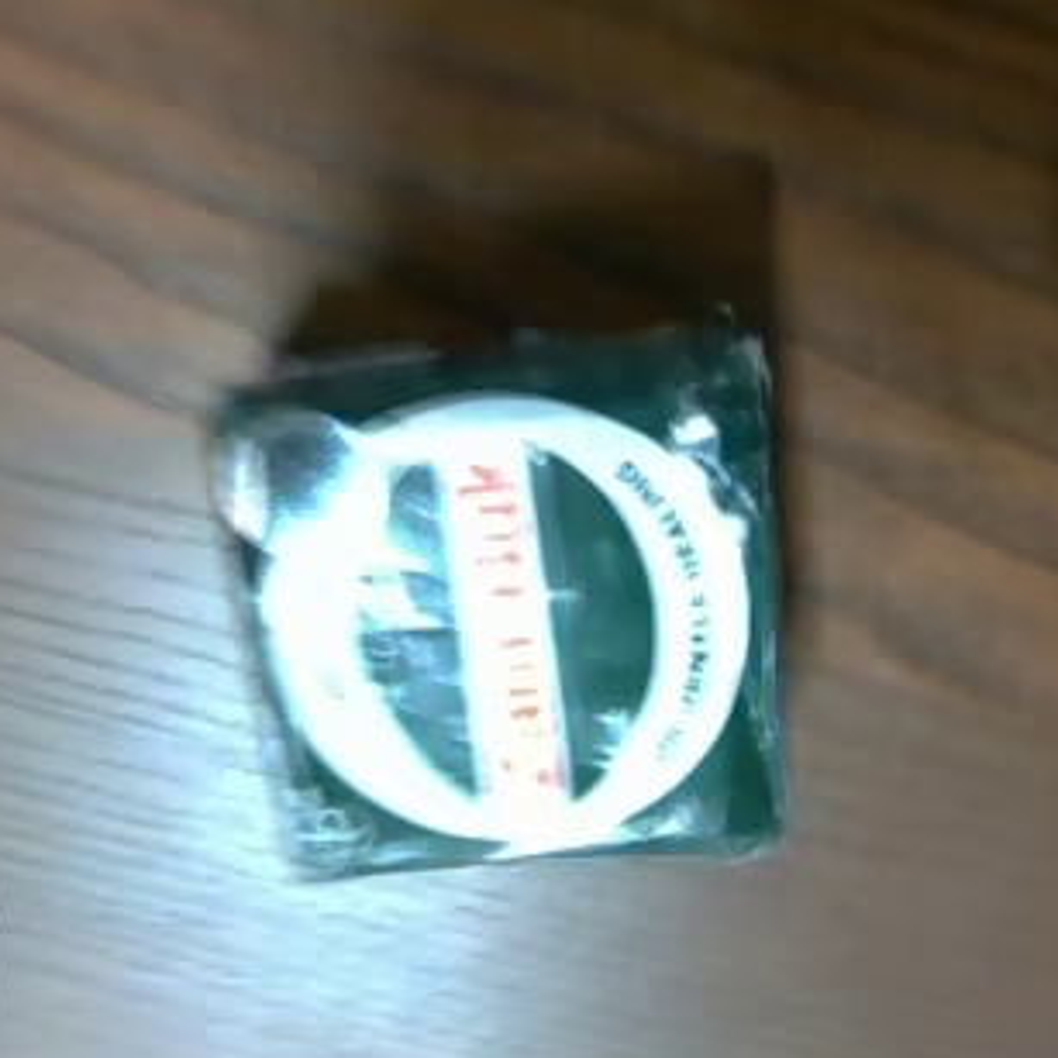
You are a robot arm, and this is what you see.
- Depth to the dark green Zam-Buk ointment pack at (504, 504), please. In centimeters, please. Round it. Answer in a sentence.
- From the viewpoint of this photo, the dark green Zam-Buk ointment pack at (504, 504) is 13 cm away.
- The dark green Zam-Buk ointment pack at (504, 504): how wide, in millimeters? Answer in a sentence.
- Measured across, the dark green Zam-Buk ointment pack at (504, 504) comes to 60 mm.
